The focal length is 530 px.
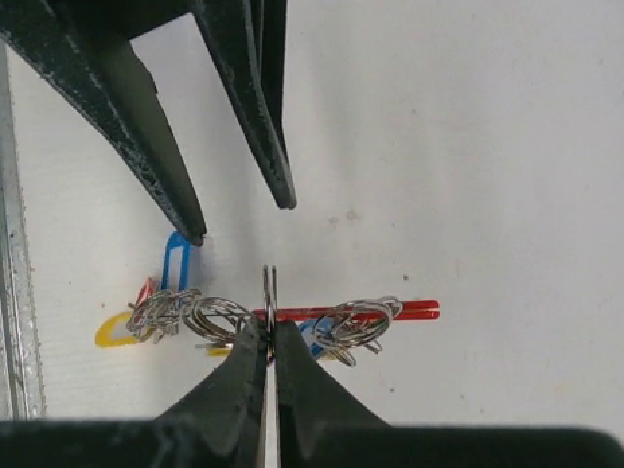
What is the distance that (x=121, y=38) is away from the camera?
0.537 ft

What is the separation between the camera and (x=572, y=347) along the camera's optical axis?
36.2 centimetres

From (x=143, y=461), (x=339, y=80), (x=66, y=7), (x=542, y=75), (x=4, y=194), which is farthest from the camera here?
(x=542, y=75)

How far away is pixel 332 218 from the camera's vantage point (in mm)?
340

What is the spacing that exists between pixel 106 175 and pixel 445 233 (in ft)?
0.723

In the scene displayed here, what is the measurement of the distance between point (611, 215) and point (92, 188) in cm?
34.9

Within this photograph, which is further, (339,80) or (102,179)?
(339,80)

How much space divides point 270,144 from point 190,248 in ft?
0.616

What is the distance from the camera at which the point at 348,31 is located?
14.05 inches

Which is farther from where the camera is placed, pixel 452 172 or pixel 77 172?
pixel 452 172

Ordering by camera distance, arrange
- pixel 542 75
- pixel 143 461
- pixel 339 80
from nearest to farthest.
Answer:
1. pixel 143 461
2. pixel 339 80
3. pixel 542 75

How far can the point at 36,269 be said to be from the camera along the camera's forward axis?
0.303 meters

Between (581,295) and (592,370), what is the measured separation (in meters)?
0.052

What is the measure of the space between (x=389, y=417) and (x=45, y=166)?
266mm

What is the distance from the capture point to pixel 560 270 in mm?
366

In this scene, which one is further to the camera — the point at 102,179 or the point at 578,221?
the point at 578,221

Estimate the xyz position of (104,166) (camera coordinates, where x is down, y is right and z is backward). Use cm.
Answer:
(-4.2, -12.8, -31.7)

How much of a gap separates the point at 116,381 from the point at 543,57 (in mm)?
359

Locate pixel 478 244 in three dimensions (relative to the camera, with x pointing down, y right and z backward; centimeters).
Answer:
(0.7, 11.0, -35.7)

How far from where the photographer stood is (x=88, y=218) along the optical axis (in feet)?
1.023

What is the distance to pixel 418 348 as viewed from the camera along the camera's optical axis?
1.119 feet

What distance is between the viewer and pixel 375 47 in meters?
0.359

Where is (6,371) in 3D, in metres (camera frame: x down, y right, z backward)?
(0.082, -0.183, -0.295)
